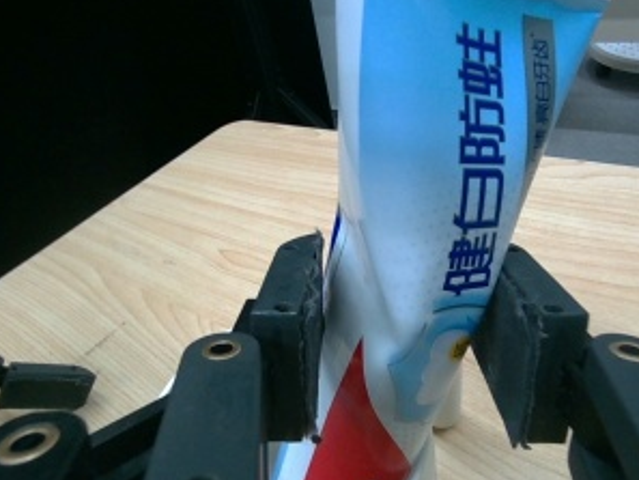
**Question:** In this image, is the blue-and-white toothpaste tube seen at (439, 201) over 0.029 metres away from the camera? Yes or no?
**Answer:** Yes

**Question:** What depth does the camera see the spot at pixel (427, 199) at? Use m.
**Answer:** 0.066 metres

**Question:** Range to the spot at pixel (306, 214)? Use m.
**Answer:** 0.358 metres

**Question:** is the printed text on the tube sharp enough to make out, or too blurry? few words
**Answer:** sharp enough to make out

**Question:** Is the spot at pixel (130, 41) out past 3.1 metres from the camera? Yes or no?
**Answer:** No

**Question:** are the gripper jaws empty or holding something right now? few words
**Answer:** holding something

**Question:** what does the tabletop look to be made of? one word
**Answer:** wood

